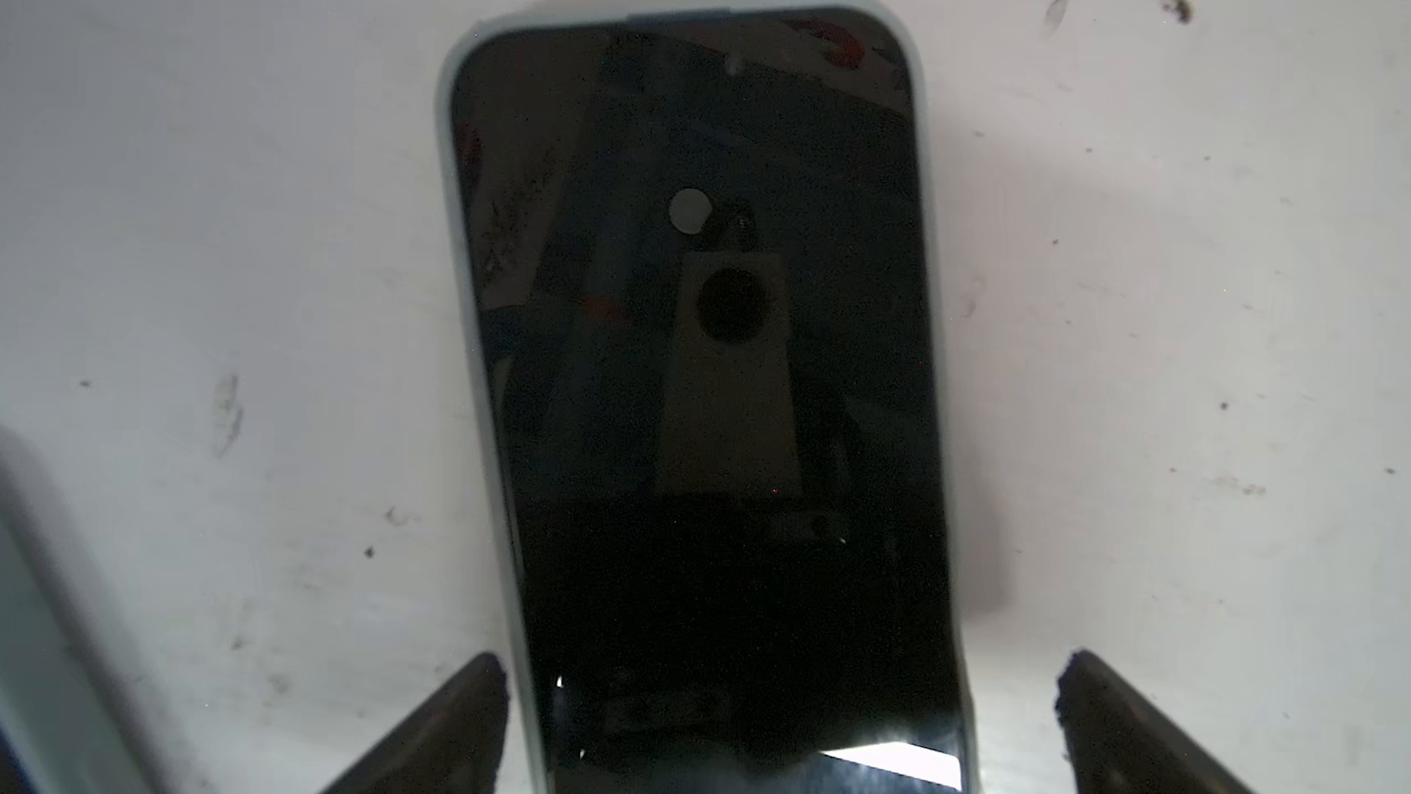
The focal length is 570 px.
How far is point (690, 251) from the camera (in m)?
0.087
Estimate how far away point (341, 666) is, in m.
0.097
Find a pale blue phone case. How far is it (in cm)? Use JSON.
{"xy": [453, 153], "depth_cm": 8.3}
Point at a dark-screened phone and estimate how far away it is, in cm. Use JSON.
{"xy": [711, 389], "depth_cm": 8.9}
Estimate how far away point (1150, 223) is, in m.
0.106
